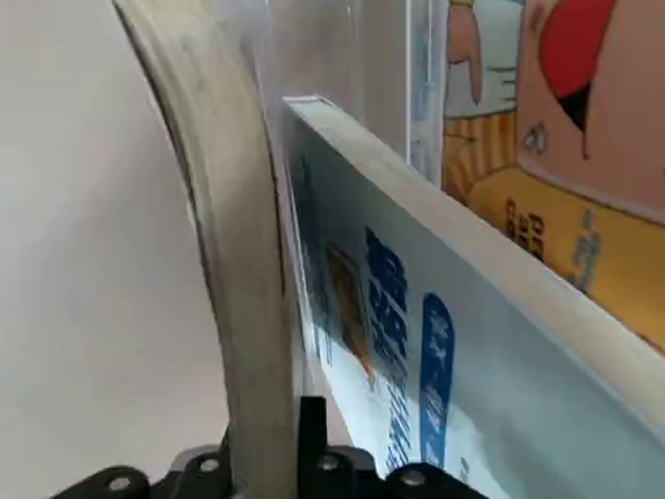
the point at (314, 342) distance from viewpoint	30.3 cm
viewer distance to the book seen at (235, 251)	9.5 cm
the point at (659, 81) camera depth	8.1 cm
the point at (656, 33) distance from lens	8.0 cm
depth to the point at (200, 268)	40.0 cm
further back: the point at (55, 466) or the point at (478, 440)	the point at (55, 466)
